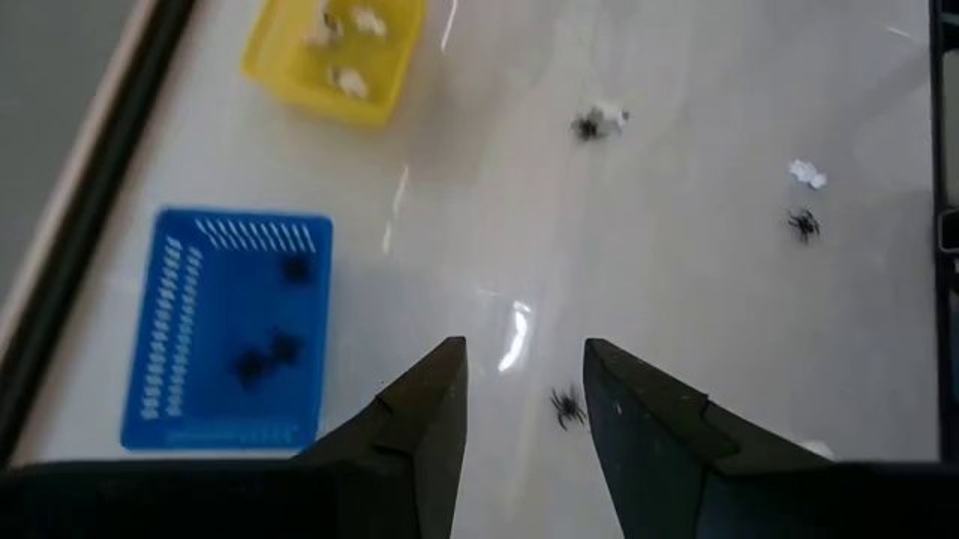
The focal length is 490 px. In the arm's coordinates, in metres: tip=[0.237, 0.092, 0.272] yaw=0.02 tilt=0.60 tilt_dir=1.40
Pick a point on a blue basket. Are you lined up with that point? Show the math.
Blue basket: at (179, 345)
Going straight down, the gripper lands at: (453, 382)
Error right in the image ≈ -0.194 m
Error up in the image ≈ 0.025 m
Image right, in the arm's axes = (cos(yaw), sin(yaw)) = (cos(0.02), sin(0.02)) = (1.000, 0.020)
Image up, in the arm's axes = (-sin(yaw), cos(yaw)) = (-0.020, 1.000)
Move = error right × image right + error up × image up = -0.194 × (1.000, 0.020) + 0.025 × (-0.020, 1.000) = (-0.195, 0.021) m
New position = tip + move = (0.237, 0.092) + (-0.195, 0.021) = (0.042, 0.113) m
Length of the move = √((-0.195)² + 0.021²) = 0.196 m
Lined up (within 0.02 m)? 0.196 ≥ 0.02, so no
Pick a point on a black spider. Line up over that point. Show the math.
Black spider: at (567, 404)
Going straight down, the gripper lands at: (453, 382)
Error right in the image ≈ 0.091 m
Error up in the image ≈ -0.017 m
Image right, in the arm's axes = (cos(yaw), sin(yaw)) = (cos(0.02), sin(0.02)) = (1.000, 0.020)
Image up, in the arm's axes = (-sin(yaw), cos(yaw)) = (-0.020, 1.000)
Move = error right × image right + error up × image up = 0.091 × (1.000, 0.020) + (-0.017) × (-0.020, 1.000) = (0.091, -0.015) m
New position = tip + move = (0.237, 0.092) + (0.091, -0.015) = (0.328, 0.077) m
Length of the move = √(0.091² + (-0.015)²) = 0.092 m
Lined up already (within 0.02 m)? 0.092 ≥ 0.02, so no
